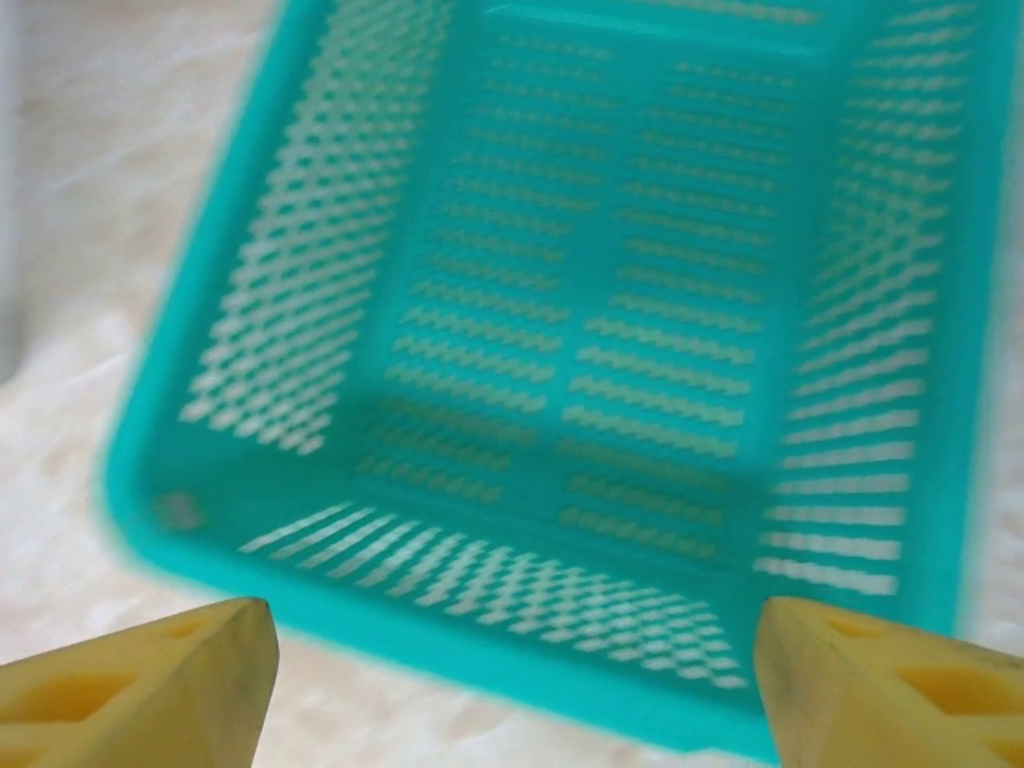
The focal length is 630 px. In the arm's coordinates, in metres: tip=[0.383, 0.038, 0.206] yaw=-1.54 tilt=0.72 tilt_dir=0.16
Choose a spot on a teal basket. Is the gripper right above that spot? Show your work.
Teal basket: pixel (608, 320)
Where the gripper would land: (557, 590)
Gap right in the picture ≈ 0.026 m
Gap up in the picture ≈ 0.121 m
Picture right, in the arm's axes = (cos(yaw), sin(yaw)) = (cos(-1.54), sin(-1.54)) = (0.031, -1.000)
Picture up, in the arm's axes = (-sin(yaw), cos(yaw)) = (1.000, 0.031)
Move = gap right × picture right + gap up × picture up = 0.026 × (0.031, -1.000) + 0.121 × (1.000, 0.031) = (0.122, -0.022) m
Target = tip + move = (0.383, 0.038) + (0.122, -0.022) = (0.505, 0.016) m
Length of the move = √(0.122² + (-0.022)²) = 0.124 m
Lined up (within 0.02 m)? 0.124 ≥ 0.02, so no
